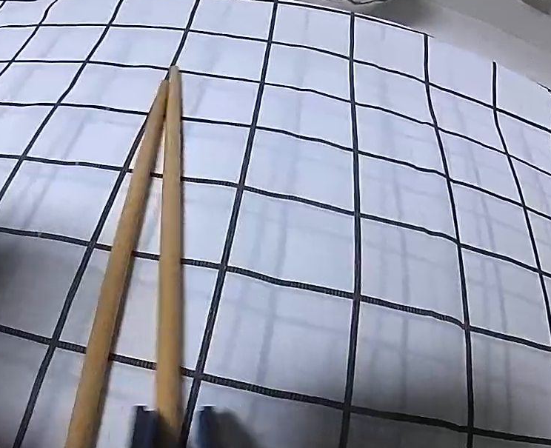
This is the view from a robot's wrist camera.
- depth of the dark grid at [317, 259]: 161mm
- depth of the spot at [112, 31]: 240mm
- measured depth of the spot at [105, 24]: 243mm
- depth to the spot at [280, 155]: 193mm
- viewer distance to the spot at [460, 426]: 131mm
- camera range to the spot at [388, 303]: 155mm
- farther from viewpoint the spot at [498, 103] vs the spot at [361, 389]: The spot at [498, 103]
